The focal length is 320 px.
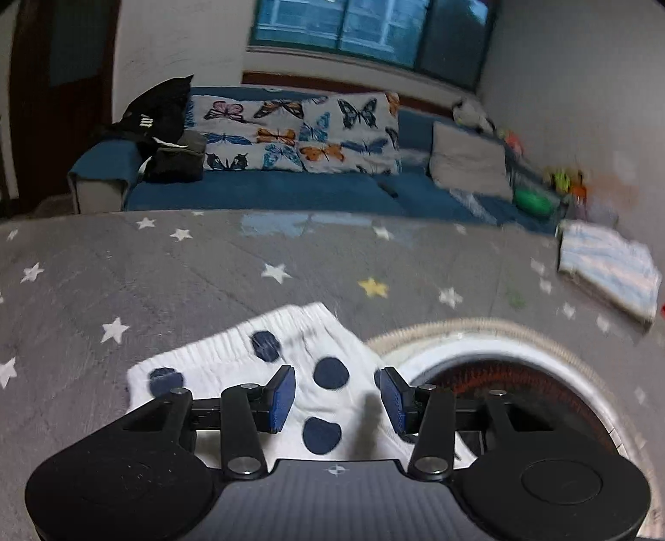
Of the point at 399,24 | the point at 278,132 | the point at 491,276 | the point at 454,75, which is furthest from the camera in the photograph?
the point at 454,75

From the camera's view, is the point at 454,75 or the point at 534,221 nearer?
the point at 534,221

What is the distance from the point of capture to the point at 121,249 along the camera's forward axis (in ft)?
0.819

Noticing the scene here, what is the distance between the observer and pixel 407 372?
200 millimetres

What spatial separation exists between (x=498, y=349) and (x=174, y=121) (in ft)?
5.090

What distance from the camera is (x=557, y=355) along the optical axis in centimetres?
24.0

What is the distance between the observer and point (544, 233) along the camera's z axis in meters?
1.543

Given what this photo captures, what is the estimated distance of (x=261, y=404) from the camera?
9.8 cm

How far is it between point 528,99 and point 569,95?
0.423 m

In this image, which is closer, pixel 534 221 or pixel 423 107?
pixel 534 221

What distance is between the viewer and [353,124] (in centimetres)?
161.4

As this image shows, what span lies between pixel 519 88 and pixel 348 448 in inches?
114.08

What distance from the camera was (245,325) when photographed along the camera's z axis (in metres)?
0.185

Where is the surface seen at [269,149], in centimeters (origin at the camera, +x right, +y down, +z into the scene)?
(-30.5, -58.6, 145.2)

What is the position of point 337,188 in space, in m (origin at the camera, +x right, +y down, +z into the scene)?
(0.020, -0.363, 1.379)

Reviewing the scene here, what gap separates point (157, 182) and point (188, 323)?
116.4 centimetres

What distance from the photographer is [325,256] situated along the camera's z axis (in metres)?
0.295

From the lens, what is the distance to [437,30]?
83.06 inches

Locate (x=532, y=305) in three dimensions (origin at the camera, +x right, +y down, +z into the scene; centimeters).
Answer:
(21.8, 3.5, 29.8)

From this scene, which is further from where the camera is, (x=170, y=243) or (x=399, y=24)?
(x=399, y=24)

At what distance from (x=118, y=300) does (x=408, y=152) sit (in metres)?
1.905

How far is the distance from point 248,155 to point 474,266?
1323 millimetres

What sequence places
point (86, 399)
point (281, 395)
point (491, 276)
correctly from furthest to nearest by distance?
point (491, 276) → point (86, 399) → point (281, 395)
